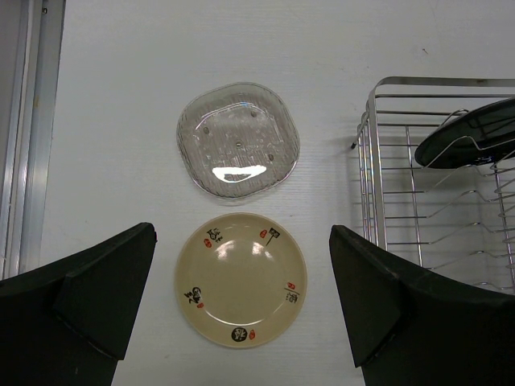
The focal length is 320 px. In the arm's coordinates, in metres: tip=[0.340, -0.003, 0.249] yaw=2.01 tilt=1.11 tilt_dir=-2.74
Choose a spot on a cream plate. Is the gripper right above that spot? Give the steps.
Cream plate: at (242, 277)
Where the gripper would land: (234, 253)
Error right in the image ≈ 0.011 m
Error up in the image ≈ -0.027 m
Image right, in the arm's axes = (cos(yaw), sin(yaw)) = (cos(2.01), sin(2.01)) = (-0.425, 0.905)
Image up, in the arm's axes = (-sin(yaw), cos(yaw)) = (-0.905, -0.425)
Move = error right × image right + error up × image up = 0.011 × (-0.425, 0.905) + (-0.027) × (-0.905, -0.425) = (0.020, 0.021) m
Goal = tip + move = (0.340, -0.003) + (0.020, 0.021) = (0.360, 0.018) m
Distance to move = √(0.020² + 0.021²) = 0.029 m
Lined up (within 0.02 m)? 0.029 ≥ 0.02, so no
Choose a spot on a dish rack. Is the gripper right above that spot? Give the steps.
Dish rack: at (446, 220)
Where the gripper would land: (234, 253)
Error right in the image ≈ 0.269 m
Error up in the image ≈ 0.041 m
Image right, in the arm's axes = (cos(yaw), sin(yaw)) = (cos(2.01), sin(2.01)) = (-0.425, 0.905)
Image up, in the arm's axes = (-sin(yaw), cos(yaw)) = (-0.905, -0.425)
Move = error right × image right + error up × image up = 0.269 × (-0.425, 0.905) + 0.041 × (-0.905, -0.425) = (-0.151, 0.226) m
Goal = tip + move = (0.340, -0.003) + (-0.151, 0.226) = (0.189, 0.223) m
Distance to move = √((-0.151)² + 0.226²) = 0.272 m
Lined up (within 0.02 m)? 0.272 ≥ 0.02, so no
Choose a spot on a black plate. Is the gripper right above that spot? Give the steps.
Black plate: at (488, 125)
Where the gripper would land: (234, 253)
Error right in the image ≈ 0.234 m
Error up in the image ≈ 0.112 m
Image right, in the arm's axes = (cos(yaw), sin(yaw)) = (cos(2.01), sin(2.01)) = (-0.425, 0.905)
Image up, in the arm's axes = (-sin(yaw), cos(yaw)) = (-0.905, -0.425)
Move = error right × image right + error up × image up = 0.234 × (-0.425, 0.905) + 0.112 × (-0.905, -0.425) = (-0.201, 0.164) m
Goal = tip + move = (0.340, -0.003) + (-0.201, 0.164) = (0.139, 0.161) m
Distance to move = √((-0.201)² + 0.164²) = 0.259 m
Lined up (within 0.02 m)? 0.259 ≥ 0.02, so no
